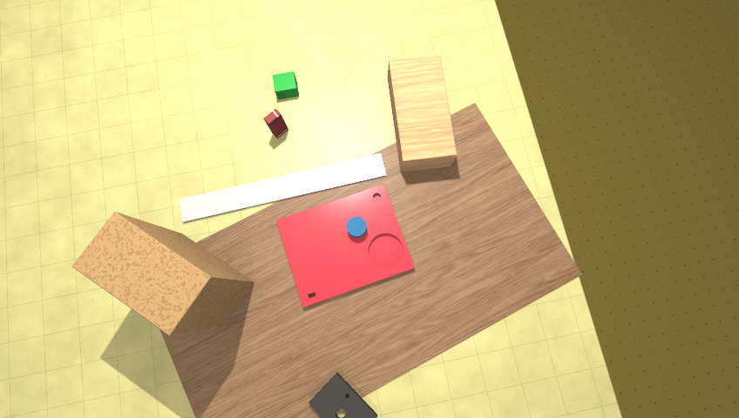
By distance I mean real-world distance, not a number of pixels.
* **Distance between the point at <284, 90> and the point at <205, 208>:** 0.201 metres
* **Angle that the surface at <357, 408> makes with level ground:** 0 deg
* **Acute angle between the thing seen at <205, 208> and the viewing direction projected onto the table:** 78 deg
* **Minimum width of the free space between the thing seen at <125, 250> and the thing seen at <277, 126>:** 0.184 metres
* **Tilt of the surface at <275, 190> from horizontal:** 0 deg
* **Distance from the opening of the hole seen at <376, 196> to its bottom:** 0.007 metres
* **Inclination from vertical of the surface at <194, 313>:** 0 deg
